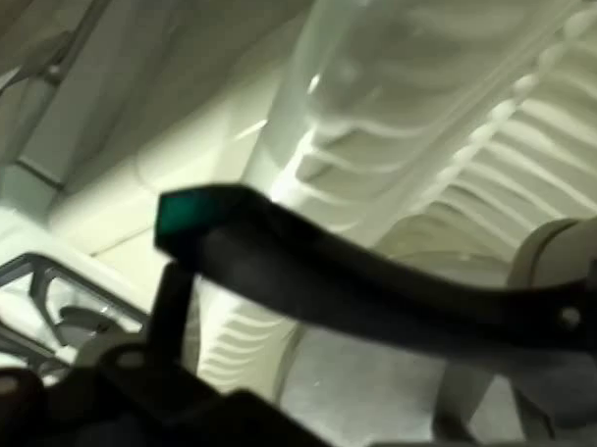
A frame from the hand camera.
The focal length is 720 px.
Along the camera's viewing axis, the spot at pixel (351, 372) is 29 cm out.
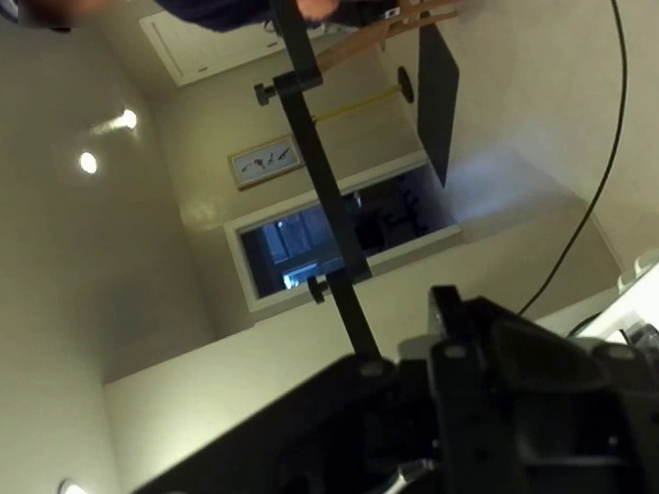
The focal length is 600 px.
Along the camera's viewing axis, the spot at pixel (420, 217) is 566 cm out.
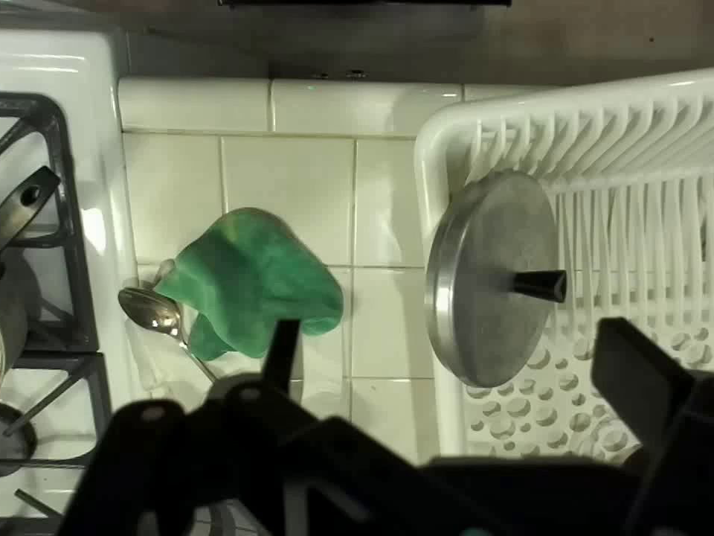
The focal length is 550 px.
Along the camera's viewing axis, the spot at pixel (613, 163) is 42 cm out.
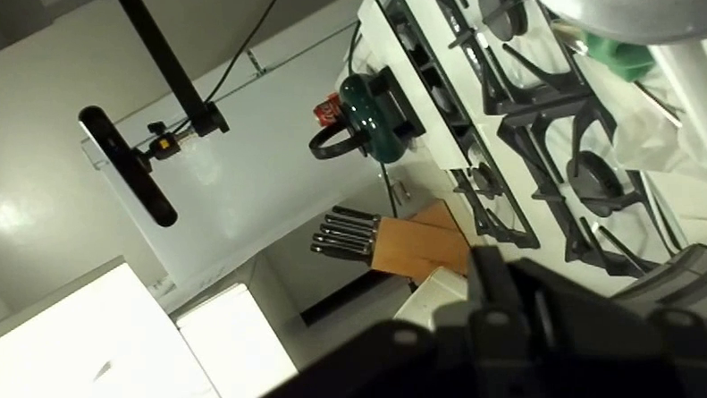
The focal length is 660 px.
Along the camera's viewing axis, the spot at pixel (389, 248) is 138 cm out.
